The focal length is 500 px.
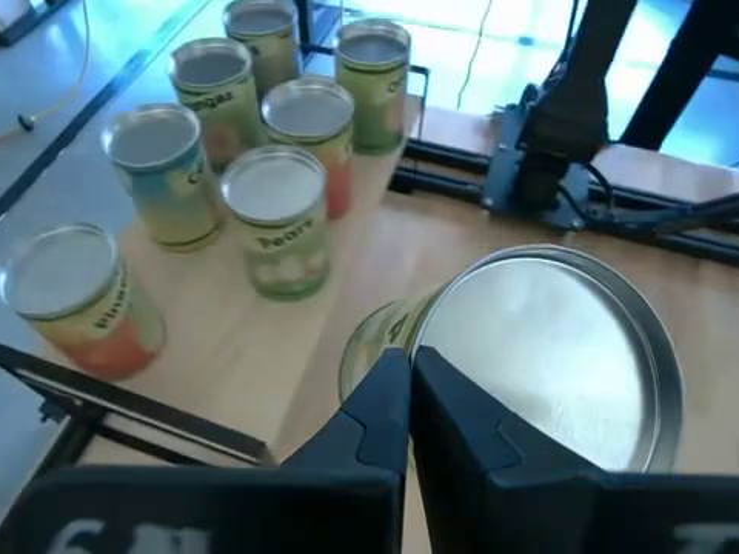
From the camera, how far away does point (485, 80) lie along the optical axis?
213.8cm

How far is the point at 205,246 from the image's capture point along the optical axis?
419mm

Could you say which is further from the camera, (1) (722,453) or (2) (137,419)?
(1) (722,453)

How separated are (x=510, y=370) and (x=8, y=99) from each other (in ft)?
8.55

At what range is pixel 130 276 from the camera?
31.5cm

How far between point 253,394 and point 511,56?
2297 millimetres

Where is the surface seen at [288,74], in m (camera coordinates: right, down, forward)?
(-0.073, -0.182, 0.448)

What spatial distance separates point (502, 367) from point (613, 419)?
0.03 metres

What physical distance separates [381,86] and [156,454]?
1.290 ft

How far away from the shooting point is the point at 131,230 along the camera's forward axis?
425 millimetres

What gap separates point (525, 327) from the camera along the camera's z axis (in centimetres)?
12.1

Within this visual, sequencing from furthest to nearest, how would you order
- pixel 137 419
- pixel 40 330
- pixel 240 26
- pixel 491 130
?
pixel 491 130
pixel 240 26
pixel 137 419
pixel 40 330

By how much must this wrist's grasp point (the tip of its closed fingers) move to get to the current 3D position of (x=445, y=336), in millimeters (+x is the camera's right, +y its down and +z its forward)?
(10, -6, 8)

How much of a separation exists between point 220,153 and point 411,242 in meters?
0.26

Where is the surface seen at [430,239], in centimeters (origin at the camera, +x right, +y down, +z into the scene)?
(7.5, -4.6, 61.8)

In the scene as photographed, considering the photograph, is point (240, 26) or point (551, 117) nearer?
point (240, 26)

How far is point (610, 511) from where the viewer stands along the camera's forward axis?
36 millimetres

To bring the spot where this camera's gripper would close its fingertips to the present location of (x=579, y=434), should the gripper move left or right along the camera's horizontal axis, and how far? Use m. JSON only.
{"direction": "right", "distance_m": 0.042}

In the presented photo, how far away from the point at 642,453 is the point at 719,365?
51.8cm

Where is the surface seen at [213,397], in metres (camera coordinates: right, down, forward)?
(-0.109, 0.084, 0.344)

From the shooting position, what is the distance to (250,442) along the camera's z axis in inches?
11.74

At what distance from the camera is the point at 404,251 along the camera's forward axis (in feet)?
1.99

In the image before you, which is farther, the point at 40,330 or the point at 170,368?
the point at 170,368

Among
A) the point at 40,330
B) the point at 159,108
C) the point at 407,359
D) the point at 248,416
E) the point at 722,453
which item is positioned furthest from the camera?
the point at 722,453

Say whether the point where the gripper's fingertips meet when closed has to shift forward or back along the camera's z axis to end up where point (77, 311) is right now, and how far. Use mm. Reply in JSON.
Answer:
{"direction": "forward", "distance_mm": 169}

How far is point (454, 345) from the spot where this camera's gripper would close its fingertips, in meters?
0.01

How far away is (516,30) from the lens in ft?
7.79
